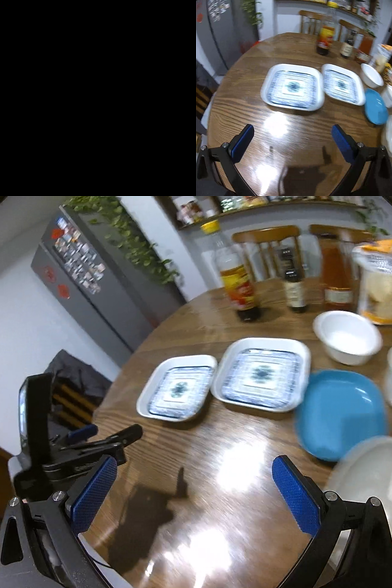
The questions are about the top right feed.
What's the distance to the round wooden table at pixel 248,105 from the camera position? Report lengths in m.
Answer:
0.217
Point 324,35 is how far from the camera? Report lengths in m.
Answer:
0.277
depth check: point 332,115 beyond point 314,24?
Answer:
No.
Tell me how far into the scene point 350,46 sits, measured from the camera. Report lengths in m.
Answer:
0.310
